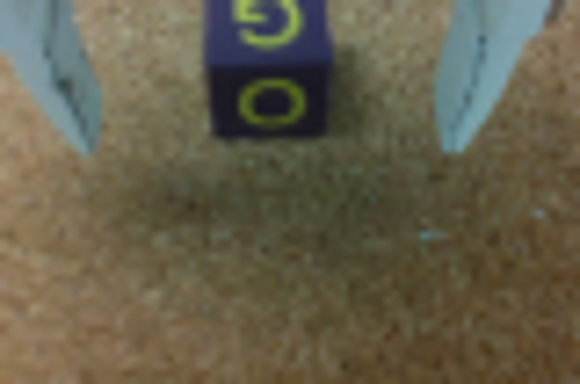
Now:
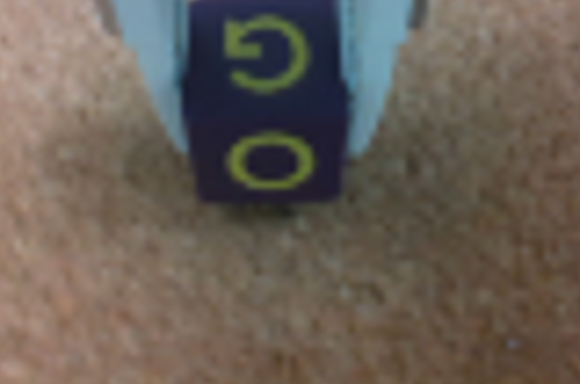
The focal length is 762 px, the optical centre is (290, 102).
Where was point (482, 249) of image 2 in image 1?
[362, 139]
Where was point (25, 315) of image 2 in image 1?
[1, 171]
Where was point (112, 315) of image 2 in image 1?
[70, 174]
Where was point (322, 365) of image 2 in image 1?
[230, 215]
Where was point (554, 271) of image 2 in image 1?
[414, 156]
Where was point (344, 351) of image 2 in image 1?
[248, 206]
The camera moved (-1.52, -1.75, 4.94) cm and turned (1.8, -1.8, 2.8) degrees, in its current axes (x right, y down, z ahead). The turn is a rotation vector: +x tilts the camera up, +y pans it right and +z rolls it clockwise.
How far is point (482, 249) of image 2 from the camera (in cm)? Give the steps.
Match in image 1: (362, 139)
Lens distortion: small
Without the rotation = (362, 139) rotated by (-1.8, 1.8, -2.8) degrees = (389, 159)
Parallax in x = 389 − 482 = -93 px
Pixels from centre = 389 − 290 = 99 px
Depth = (focal length × move right − pixels from centre × move ahead) ÷ parallax = (762 × (-1.52) − 99 × 4.94) ÷ (-93) = (-1158.24 − 489.06) ÷ (-93) = -1647.3 ÷ (-93) = 17.7 cm
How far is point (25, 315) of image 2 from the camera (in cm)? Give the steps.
Match in image 1: (1, 171)
Lens distortion: small
Without the rotation = (1, 171) rotated by (-1.8, 1.8, -2.8) degrees = (31, 208)
Parallax in y = 208 − 315 = -107 px
Pixels from centre = 208 − 102 = 106 px
Depth = (focal length × move down − pixels from centre × move ahead) ÷ parallax = (762 × (-1.75) − 106 × 4.94) ÷ (-107) = (-1333.5 − 523.64) ÷ (-107) = -1857.14 ÷ (-107) = 17.4 cm
